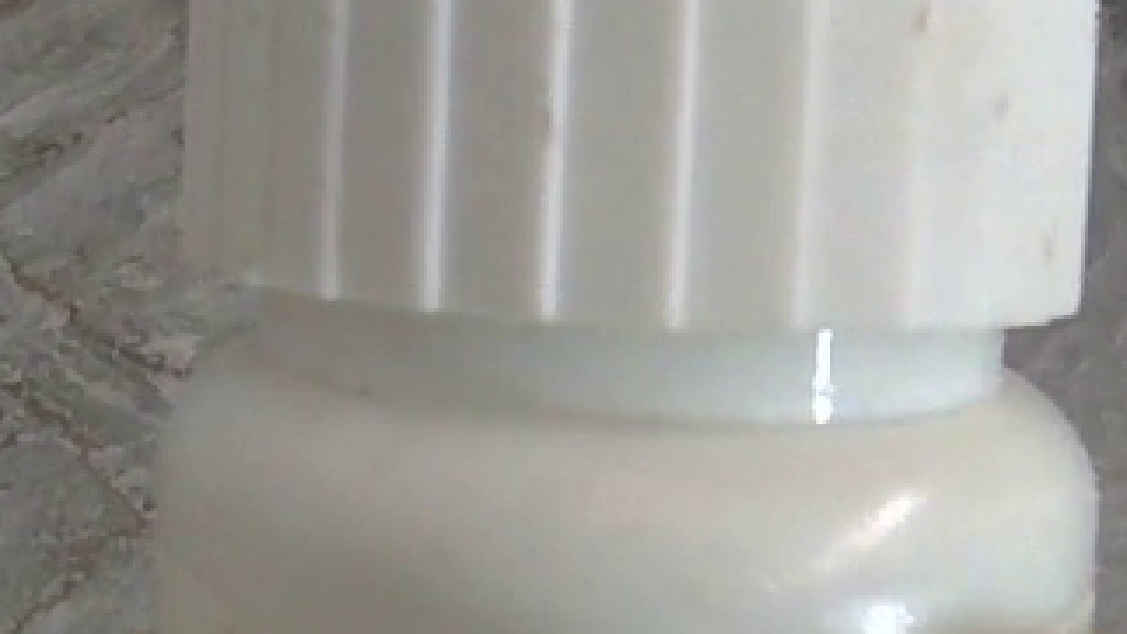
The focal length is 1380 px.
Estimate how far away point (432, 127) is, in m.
0.048
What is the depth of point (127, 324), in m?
0.350
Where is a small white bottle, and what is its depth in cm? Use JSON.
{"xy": [631, 530], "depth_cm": 4.6}
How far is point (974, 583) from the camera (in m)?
0.049
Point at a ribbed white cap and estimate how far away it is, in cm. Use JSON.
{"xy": [607, 103], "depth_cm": 4.6}
